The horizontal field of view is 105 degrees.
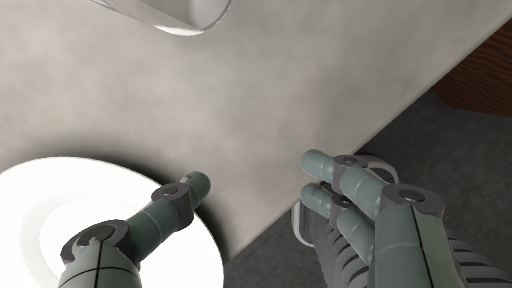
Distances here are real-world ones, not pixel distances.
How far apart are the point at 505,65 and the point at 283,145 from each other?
86.7cm

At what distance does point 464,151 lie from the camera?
3.642 ft

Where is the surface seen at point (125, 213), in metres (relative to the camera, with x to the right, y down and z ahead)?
(-0.120, 0.064, 0.183)

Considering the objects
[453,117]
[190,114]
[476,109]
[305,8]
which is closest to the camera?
[305,8]

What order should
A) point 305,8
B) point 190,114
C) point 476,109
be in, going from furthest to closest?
point 476,109 → point 190,114 → point 305,8

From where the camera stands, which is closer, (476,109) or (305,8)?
(305,8)

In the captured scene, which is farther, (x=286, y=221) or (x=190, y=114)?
(x=286, y=221)

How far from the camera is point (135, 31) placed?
0.457 ft

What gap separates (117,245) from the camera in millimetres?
69

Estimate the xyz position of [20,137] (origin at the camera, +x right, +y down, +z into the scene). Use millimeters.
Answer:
(-196, -5, 166)

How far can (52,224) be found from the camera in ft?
0.62

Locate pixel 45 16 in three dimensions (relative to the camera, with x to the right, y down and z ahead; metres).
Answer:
(-0.145, -0.088, 0.137)

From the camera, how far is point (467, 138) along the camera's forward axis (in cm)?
108.6

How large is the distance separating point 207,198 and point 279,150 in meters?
0.08

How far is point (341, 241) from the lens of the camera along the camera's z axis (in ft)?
1.99

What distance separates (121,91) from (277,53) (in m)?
0.12

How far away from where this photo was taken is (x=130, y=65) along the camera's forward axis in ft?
0.48

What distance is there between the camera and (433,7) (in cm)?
13.2

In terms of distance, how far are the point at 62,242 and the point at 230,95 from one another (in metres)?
0.22

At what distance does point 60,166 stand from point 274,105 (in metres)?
0.17

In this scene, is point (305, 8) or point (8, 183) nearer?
point (305, 8)

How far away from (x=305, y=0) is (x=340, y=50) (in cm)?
4.0

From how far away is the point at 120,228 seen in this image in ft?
0.25
